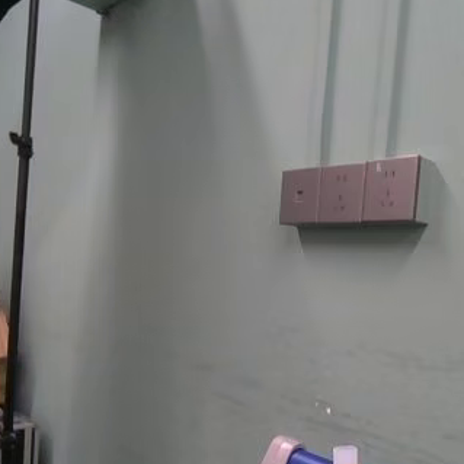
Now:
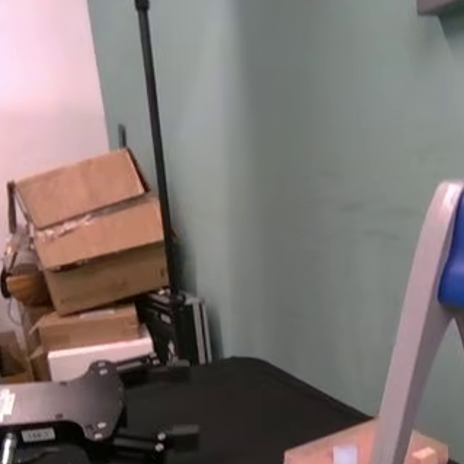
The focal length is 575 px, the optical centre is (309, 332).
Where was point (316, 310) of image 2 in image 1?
[157, 457]
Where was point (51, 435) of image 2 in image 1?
out of view
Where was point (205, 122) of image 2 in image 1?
[70, 252]
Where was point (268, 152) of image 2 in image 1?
[130, 296]
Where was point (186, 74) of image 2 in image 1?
[58, 203]
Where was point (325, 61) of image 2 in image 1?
[195, 233]
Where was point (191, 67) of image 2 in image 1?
[64, 198]
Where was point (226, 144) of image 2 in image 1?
[88, 278]
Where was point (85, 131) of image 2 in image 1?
out of view
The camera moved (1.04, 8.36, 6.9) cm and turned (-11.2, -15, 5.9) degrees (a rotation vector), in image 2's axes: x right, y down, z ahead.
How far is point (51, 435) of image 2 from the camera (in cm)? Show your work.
Match in image 1: out of view, so can't triangulate
Estimated depth: about 40.1 cm
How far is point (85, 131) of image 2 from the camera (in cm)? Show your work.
Match in image 1: out of view, so can't triangulate
Estimated depth: about 235.7 cm
